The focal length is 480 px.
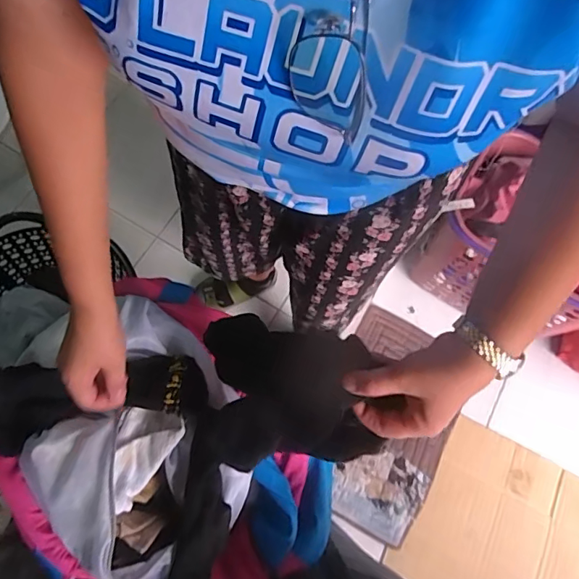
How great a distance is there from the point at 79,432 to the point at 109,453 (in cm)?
4.3

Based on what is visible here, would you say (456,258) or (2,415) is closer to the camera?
(2,415)

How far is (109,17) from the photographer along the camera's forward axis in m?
0.240

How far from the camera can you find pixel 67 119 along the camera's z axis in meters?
0.363

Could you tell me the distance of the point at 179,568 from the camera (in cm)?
55.5

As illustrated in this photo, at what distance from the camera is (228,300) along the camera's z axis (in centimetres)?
123.5

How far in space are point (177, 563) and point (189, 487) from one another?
0.273 ft

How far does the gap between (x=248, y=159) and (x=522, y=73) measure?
0.188 m

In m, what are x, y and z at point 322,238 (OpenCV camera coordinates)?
(0.038, -0.067, 0.614)

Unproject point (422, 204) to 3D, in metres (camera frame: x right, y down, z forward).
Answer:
(0.144, -0.096, 0.550)

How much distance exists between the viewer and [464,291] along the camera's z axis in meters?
1.254

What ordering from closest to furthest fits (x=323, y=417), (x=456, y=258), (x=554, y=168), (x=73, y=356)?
(x=554, y=168), (x=73, y=356), (x=323, y=417), (x=456, y=258)

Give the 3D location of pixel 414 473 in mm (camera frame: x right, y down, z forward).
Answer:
(290, 438, 1234)

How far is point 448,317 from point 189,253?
0.727 m

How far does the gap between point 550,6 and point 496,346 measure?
268mm

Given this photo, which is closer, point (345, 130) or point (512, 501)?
point (345, 130)

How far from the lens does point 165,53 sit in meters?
0.248

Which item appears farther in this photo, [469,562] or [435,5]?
[469,562]

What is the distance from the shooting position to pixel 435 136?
0.847 feet

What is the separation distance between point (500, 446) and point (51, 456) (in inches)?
43.59

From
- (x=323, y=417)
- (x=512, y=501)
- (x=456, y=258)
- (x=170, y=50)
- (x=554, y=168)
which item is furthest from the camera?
(x=512, y=501)

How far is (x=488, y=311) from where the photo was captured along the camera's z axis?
0.422 meters

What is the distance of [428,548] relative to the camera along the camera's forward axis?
1.182 m
